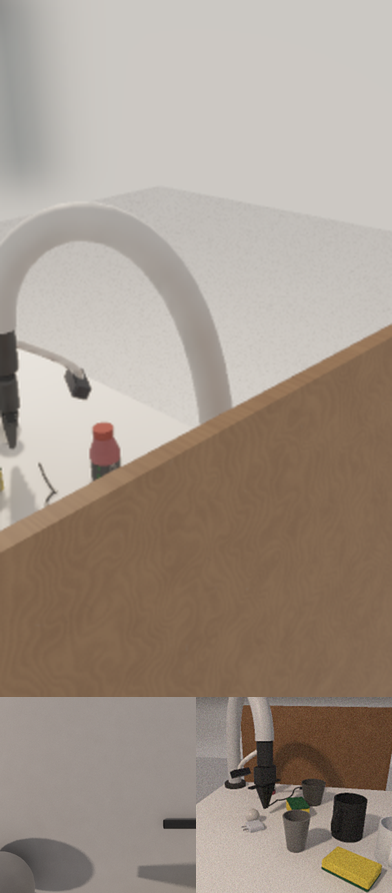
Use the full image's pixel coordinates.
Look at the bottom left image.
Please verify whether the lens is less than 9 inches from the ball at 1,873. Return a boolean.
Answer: True
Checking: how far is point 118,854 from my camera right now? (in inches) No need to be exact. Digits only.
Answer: 5
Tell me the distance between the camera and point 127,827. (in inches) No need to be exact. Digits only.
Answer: 5
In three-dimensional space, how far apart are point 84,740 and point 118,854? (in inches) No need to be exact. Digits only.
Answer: 3
